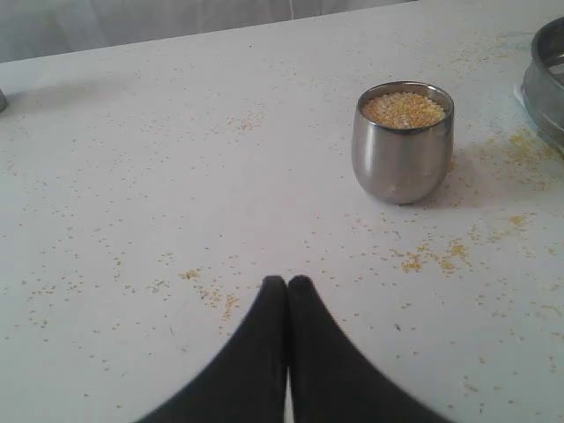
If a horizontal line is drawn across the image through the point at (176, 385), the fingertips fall above it.
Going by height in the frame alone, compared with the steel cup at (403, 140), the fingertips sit lower.
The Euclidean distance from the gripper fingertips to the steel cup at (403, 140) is 7.9 inches.
